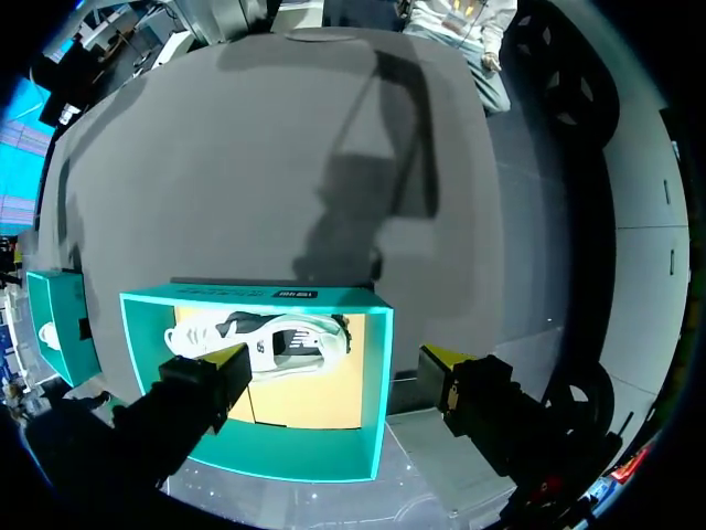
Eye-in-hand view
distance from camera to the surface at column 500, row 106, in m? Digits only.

0.690

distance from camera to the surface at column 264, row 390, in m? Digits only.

0.367

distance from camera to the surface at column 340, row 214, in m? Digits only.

0.369

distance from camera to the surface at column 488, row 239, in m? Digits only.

0.391

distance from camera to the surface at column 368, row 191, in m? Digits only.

0.370

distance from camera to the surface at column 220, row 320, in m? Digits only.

0.300

